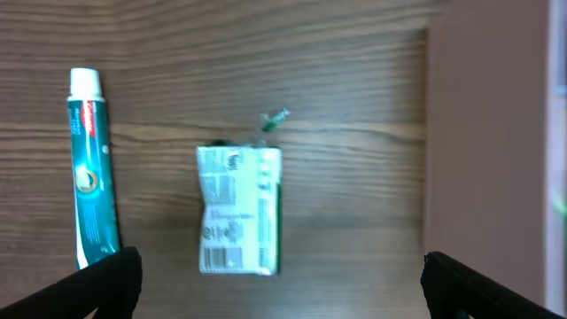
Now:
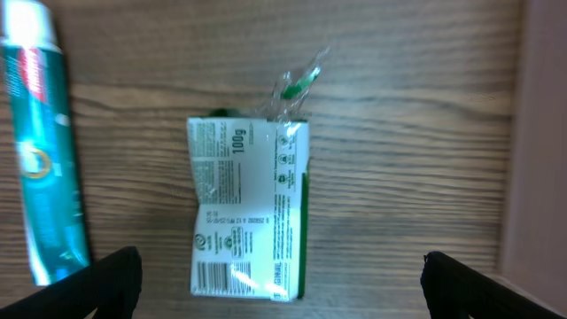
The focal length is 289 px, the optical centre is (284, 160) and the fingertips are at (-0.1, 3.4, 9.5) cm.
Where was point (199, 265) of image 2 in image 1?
[205, 250]
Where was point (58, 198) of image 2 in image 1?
[100, 206]
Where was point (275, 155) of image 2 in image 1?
[258, 171]
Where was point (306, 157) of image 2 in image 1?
[279, 172]
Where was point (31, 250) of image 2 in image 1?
[78, 246]
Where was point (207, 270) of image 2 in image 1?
[211, 253]
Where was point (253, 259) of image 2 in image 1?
[244, 244]
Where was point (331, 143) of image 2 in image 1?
[298, 163]
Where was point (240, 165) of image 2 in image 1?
[234, 178]
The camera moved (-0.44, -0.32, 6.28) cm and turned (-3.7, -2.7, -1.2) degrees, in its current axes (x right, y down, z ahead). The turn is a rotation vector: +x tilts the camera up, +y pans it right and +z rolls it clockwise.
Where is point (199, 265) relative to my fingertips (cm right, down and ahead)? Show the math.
Same point in image 1: (205, 250)
Lens distortion: small
With the camera's turn undone = (205, 250) rotated by (3.7, 2.7, 1.2) degrees = (219, 228)
Shift in y = 228 - 265 = -37 px
Pixels from centre = 228 - 160 = 68 px
Depth = (focal length · move down - pixels from centre · move ahead) / shift = (289 · (-0.32) - 68 · 6.28) / (-37) = (-92.48 - 427.04) / (-37) = -519.52 / (-37) = 14.0 cm
Right of the camera = (x - centre x) · depth / focal length = (199 - 284) · 14.0 / 289 = -4.1 cm
Down from the camera = (y - centre y) · depth / focal length = (265 - 160) · 14.0 / 289 = 5.1 cm
From the fingertips = (right, down, depth) - fingertips = (-4.1, 5.1, 14.0) - (-0.1, 3.4, 9.5) = (-4.0, 1.7, 4.5) cm
Between the fingers? no
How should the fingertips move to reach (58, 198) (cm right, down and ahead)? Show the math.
Same point in image 1: (100, 206)
Lens distortion: small
With the camera's turn undone = (100, 206) rotated by (3.7, 2.7, 1.2) degrees = (119, 182)
Shift in x = 119 - 58 = 61 px
Pixels from centre = 119 - 284 = -165 px
Depth = (focal length · move right - pixels from centre · move ahead) / shift = (289 · (-0.44) - (-165) · 6.28) / 61 = (-127.16 - (-1036.2)) / 61 = 909.04 / 61 = 14.9 cm
Right of the camera ≈ -11.8 cm
Down from the camera ≈ 2.0 cm
From the fingertips = (right, down, depth) - fingertips = (-11.8, 2.0, 14.9) - (-0.1, 3.4, 9.5) = (-11.7, -1.4, 5.4) cm
Between the fingers? no
